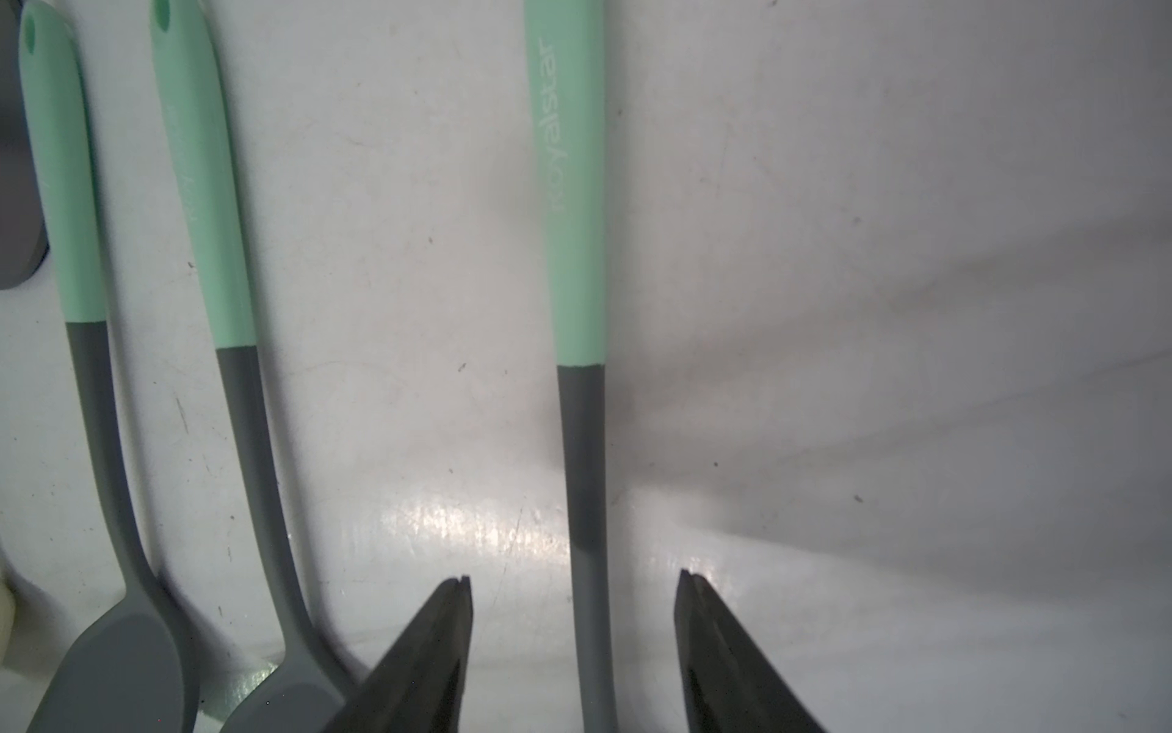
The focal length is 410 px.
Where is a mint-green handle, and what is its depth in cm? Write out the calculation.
Position in the image: (575, 65)
Endpoints: (541, 183), (603, 182)
Apparent size = √((603 − 541)² + (183 − 182)²) = 62 px
Real size ≈ 1.5 cm
Distance = focal length × real size ÷ apparent size = 410 × 1.5 ÷ 62 = 9.9 cm
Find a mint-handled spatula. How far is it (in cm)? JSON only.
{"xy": [298, 698], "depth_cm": 16.4}
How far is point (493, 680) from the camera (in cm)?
14.1
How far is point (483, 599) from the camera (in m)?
0.14
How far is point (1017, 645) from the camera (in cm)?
9.0
